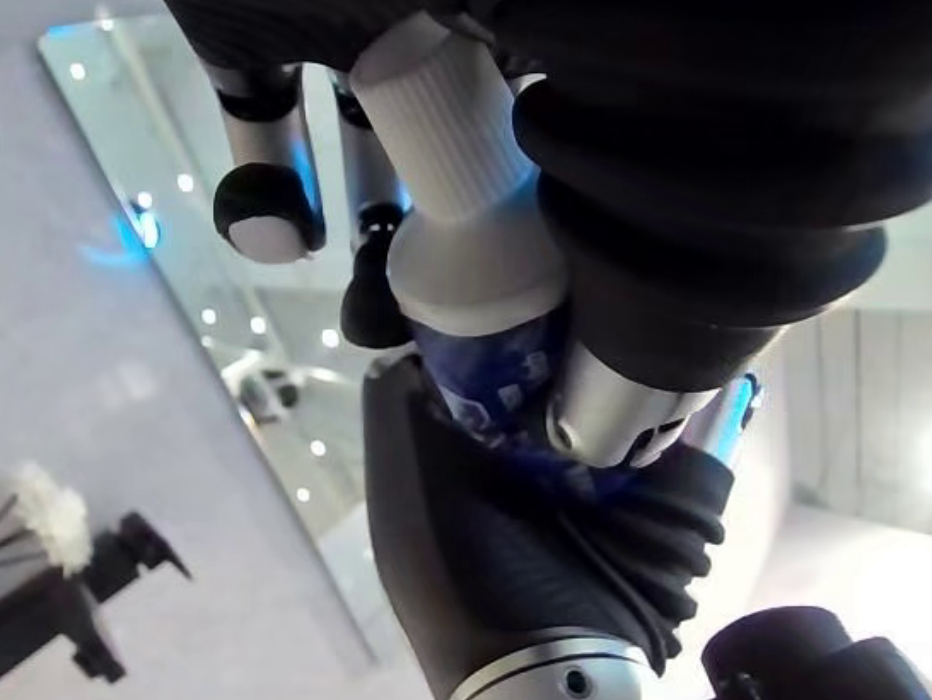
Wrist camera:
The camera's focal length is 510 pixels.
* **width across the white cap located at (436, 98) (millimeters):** 22
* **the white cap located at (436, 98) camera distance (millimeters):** 82
